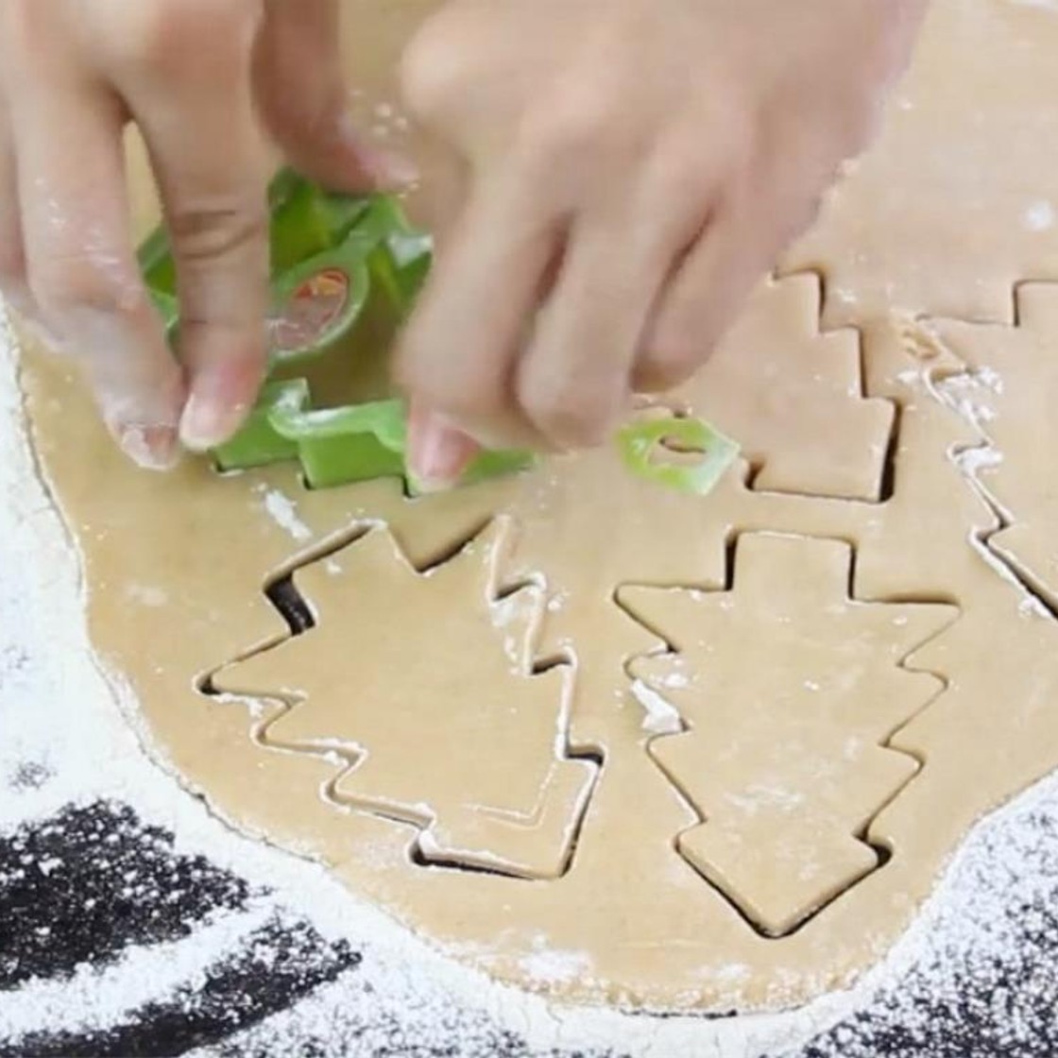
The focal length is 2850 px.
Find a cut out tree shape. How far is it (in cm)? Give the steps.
Pixel: (778, 723)
Opposite edges: (782, 934), (786, 539)
Span in the image = √((786 − 782)² + (934 − 539)²) = 395 px
Real span ≈ 6.9 cm
Depth = focal length × real span ÷ span in the image = 2850 × 6.9 ÷ 395 = 49.8 cm
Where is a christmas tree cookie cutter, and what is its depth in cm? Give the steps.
Pixel: (330, 315)
Opposite edges: (144, 245), (708, 490)
Span in the image = √((708 − 144)² + (490 − 245)²) = 615 px
Real span ≈ 11.4 cm
Depth = focal length × real span ÷ span in the image = 2850 × 11.4 ÷ 615 = 52.8 cm
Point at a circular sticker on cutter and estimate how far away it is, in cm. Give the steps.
Pixel: (312, 312)
Opposite edges: (274, 354), (348, 272)
Span in the image = √((348 − 274)² + (354 − 272)²) = 110 px
Real span ≈ 2.1 cm
Depth = focal length × real span ÷ span in the image = 2850 × 2.1 ÷ 110 = 54.4 cm
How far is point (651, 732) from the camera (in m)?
0.495
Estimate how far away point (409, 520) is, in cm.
52.2
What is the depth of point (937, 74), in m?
0.588
